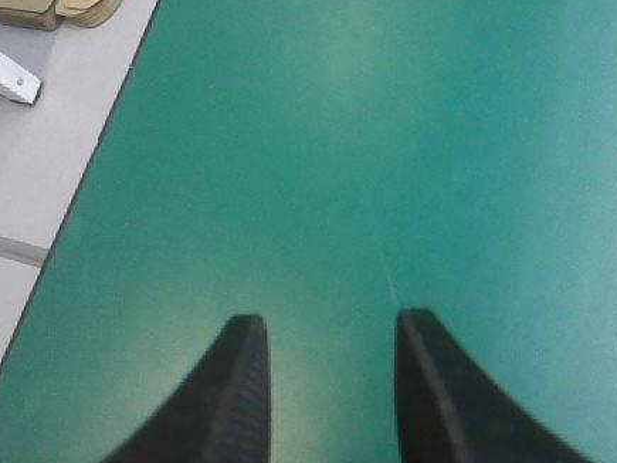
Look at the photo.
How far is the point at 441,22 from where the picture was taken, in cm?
It's about 28.6cm away.
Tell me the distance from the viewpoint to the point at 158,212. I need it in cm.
30.9cm.
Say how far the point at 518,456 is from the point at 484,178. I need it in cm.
Roughly 20.2cm.
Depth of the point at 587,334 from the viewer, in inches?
9.7in.
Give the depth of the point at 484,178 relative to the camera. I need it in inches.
10.5in.
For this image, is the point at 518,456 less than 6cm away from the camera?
no
